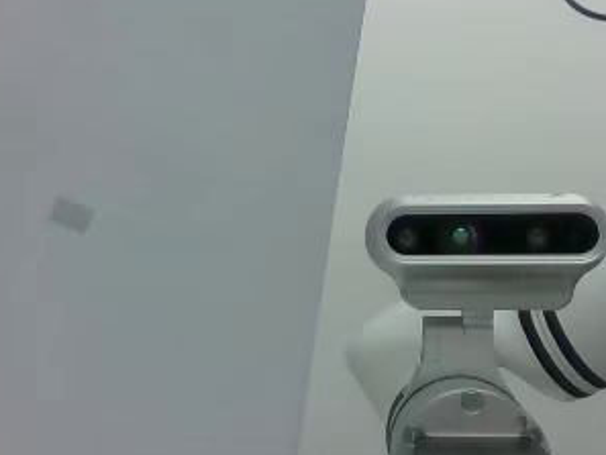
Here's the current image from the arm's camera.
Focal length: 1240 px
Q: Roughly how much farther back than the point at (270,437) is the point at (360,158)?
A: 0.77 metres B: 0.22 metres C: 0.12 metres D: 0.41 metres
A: A
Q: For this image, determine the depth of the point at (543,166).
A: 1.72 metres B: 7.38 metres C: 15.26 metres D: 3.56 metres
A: A
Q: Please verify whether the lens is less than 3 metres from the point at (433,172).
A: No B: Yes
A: B
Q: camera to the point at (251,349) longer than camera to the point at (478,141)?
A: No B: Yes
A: A
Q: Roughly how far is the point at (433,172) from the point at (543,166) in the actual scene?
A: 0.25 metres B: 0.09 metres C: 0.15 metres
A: C
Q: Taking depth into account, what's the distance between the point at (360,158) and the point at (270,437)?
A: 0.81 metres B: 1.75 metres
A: A
